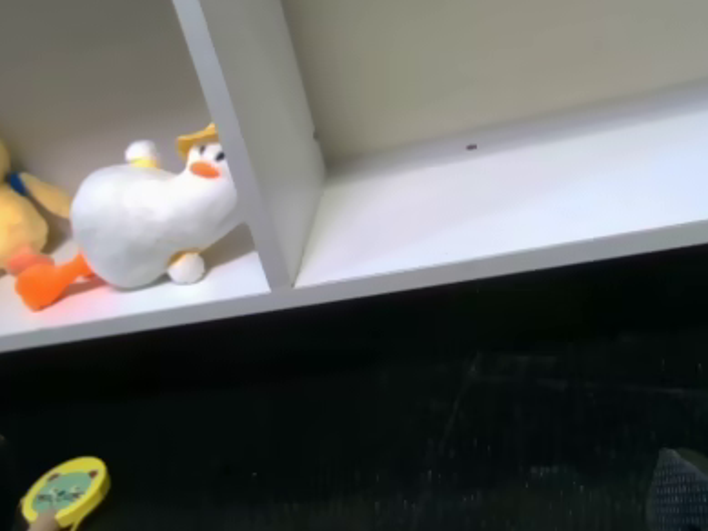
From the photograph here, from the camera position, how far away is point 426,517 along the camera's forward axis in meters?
0.281

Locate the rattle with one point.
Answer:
[57, 499]

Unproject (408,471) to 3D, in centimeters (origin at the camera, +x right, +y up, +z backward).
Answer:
(2.7, -10.5, -30.7)

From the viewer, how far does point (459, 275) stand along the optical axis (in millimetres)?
306

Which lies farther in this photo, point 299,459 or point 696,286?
point 696,286

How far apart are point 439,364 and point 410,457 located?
7.4 centimetres

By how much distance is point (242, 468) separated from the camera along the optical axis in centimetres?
33.3

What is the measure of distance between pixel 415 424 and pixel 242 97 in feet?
0.650

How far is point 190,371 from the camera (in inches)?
16.78

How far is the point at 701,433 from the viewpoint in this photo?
0.291 metres

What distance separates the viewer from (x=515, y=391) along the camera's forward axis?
340 mm

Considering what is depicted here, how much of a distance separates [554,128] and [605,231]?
0.527 ft

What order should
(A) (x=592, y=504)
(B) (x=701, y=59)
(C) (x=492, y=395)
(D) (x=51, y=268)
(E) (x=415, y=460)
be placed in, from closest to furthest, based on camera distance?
1. (A) (x=592, y=504)
2. (E) (x=415, y=460)
3. (C) (x=492, y=395)
4. (D) (x=51, y=268)
5. (B) (x=701, y=59)

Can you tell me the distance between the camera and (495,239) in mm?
315

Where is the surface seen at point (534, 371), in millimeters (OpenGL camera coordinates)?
(102, -61, -351)

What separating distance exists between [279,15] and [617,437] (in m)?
0.327

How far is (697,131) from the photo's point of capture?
374mm

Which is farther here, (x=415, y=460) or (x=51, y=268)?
(x=51, y=268)
